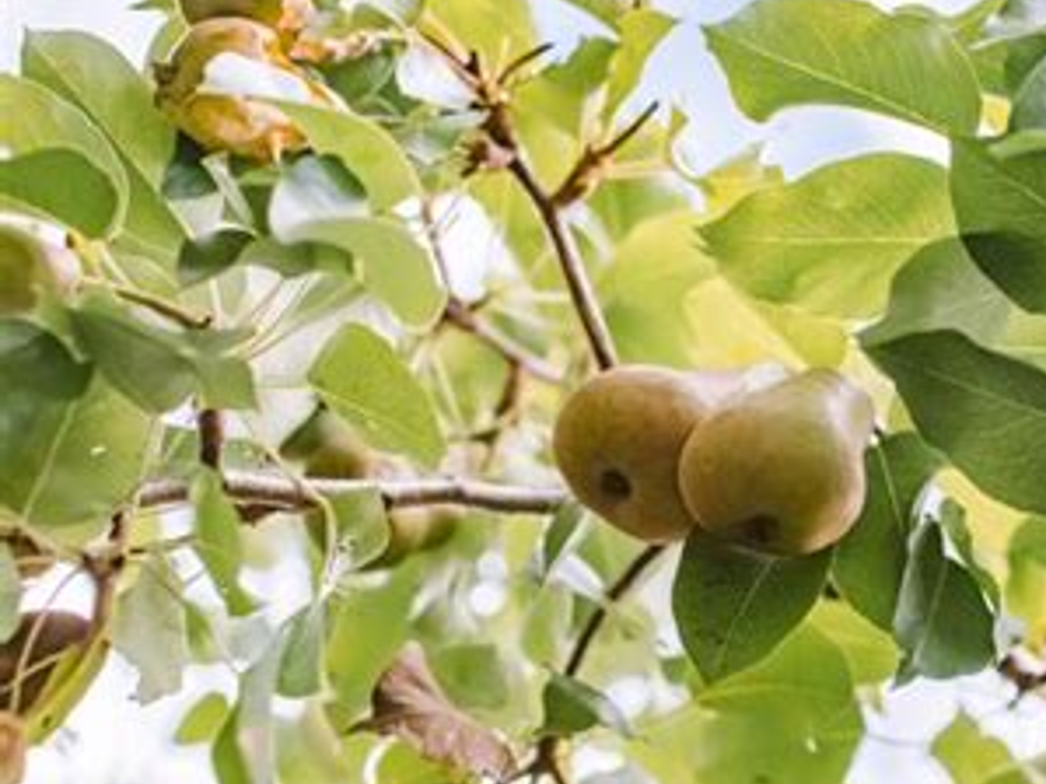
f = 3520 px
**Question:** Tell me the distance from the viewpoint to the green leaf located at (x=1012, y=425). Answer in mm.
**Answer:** Estimated at 955 mm.

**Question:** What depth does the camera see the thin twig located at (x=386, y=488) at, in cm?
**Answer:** Depth: 109.7 cm.

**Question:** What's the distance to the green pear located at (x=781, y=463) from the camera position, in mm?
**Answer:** Roughly 948 mm.

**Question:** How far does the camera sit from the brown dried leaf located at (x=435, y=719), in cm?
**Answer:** Estimated at 109.0 cm.

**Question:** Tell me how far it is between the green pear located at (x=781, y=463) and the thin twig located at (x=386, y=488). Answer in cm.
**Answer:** Roughly 19.5 cm in a straight line.

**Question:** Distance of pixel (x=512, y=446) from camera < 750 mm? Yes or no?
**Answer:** no

